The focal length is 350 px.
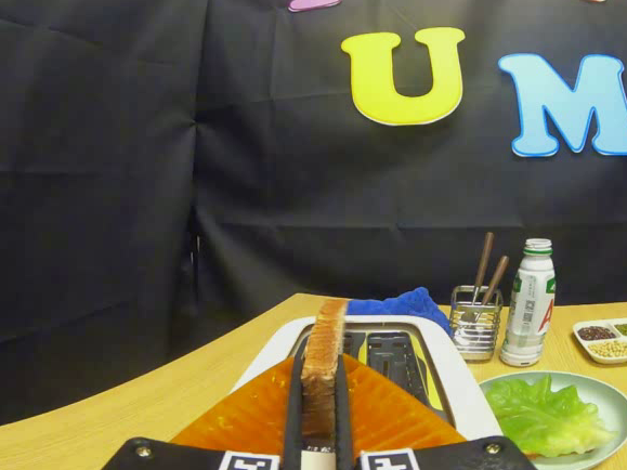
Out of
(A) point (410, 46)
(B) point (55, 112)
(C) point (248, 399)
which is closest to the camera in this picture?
(C) point (248, 399)

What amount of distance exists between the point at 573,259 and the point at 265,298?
0.81 metres

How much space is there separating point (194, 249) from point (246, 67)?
25.21 inches

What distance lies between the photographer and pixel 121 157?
73.7 centimetres

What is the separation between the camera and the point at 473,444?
6.5 centimetres

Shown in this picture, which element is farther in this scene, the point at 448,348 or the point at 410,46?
the point at 410,46

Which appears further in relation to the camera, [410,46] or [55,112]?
[410,46]

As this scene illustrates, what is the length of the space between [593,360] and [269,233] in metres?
0.81

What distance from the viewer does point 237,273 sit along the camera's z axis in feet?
3.27

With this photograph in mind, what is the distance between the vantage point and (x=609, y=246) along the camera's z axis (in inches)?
24.24

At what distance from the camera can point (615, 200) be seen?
1.956 ft

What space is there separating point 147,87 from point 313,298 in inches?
29.31

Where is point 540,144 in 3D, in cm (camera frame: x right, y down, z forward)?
(51.4, -22.9, 65.8)

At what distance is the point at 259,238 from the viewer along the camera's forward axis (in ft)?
3.13

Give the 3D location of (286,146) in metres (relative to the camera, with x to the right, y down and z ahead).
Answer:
(-0.071, -0.261, 0.889)

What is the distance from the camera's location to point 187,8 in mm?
814

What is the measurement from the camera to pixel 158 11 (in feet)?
2.37

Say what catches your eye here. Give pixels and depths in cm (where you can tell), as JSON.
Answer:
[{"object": "wire utensil holder", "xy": [477, 323]}, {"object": "blue cloth", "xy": [401, 303], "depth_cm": 55.4}, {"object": "divided dish", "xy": [622, 340]}, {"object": "pale green plate", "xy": [619, 414]}, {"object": "leafy greens", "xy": [544, 414], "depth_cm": 25.5}, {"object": "white toaster", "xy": [457, 379], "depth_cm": 16.2}]
